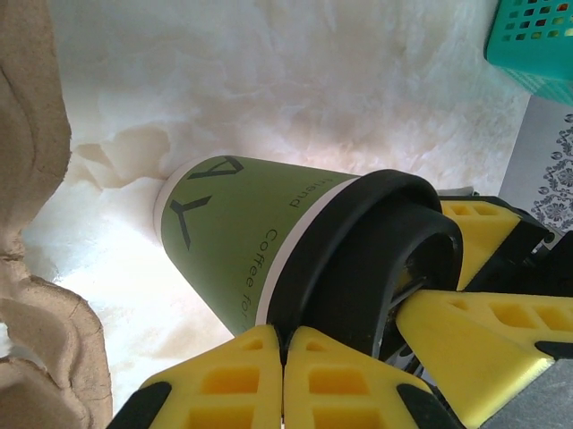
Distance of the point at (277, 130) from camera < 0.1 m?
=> No.
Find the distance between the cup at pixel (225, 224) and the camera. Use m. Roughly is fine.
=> 0.12
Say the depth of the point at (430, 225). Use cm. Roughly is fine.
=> 10
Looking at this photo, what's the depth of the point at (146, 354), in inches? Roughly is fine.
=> 8
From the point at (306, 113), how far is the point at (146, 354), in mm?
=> 170
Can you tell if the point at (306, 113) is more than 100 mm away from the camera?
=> Yes.
